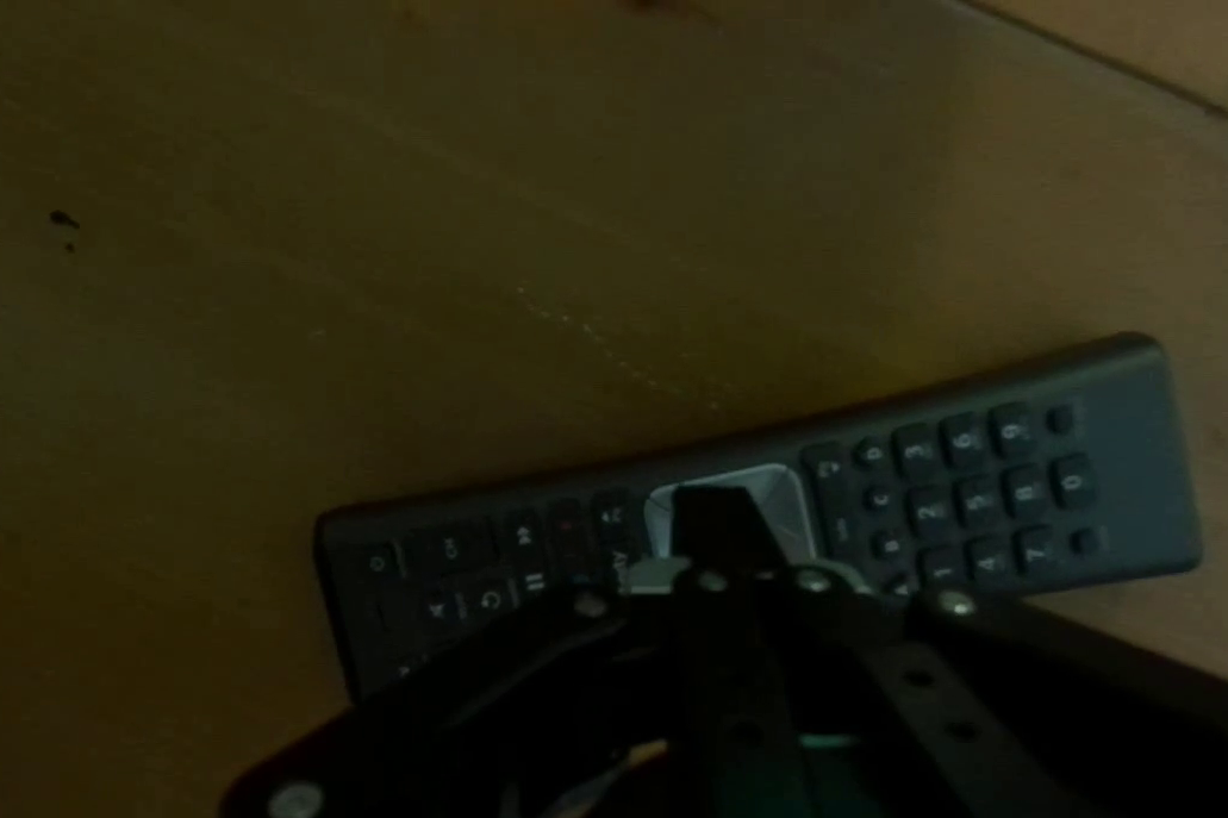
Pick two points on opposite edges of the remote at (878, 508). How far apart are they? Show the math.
Real size ≈ 18.7 cm
Endpoints: (331, 622), (1185, 445)
Size in pixels = sqrt((1185 - 331)^2 + (622 - 445)^2) = 872 px
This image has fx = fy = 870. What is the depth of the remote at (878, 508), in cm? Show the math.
Depth = focal length * real size / size in pixels = 870 * 18.7 / 872 = 18.7 cm
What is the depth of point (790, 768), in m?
0.08
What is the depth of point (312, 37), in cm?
21.6
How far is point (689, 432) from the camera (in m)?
0.21
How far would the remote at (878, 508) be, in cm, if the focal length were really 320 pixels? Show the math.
Depth = focal length * real size / size in pixels = 320 * 18.7 / 872 = 6.9 cm
